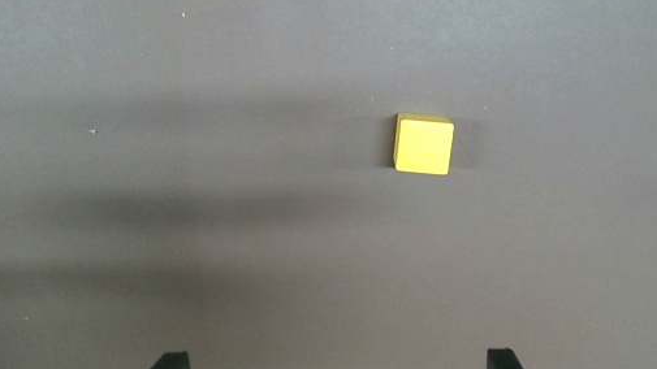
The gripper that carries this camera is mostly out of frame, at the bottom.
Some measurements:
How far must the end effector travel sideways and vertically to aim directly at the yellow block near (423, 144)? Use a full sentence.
For the TCP to aim directly at the yellow block near (423, 144), the required in-plane correction is 6.2 cm right and 5.2 cm up.
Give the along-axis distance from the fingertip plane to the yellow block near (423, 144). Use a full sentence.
The remaining forward travel before the fingers are even with the yellow block near (423, 144) is 32.5 cm.
